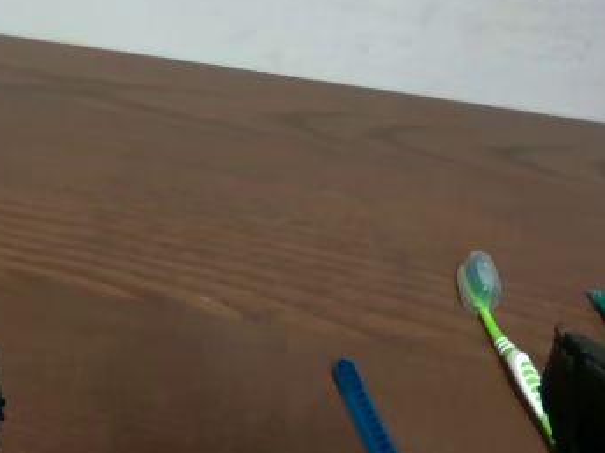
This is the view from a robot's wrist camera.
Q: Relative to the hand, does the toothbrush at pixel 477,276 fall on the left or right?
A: right
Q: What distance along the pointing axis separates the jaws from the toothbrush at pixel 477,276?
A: roughly 20.7 cm
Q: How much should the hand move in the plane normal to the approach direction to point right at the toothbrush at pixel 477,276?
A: right by 13.0 cm and down by 13.9 cm
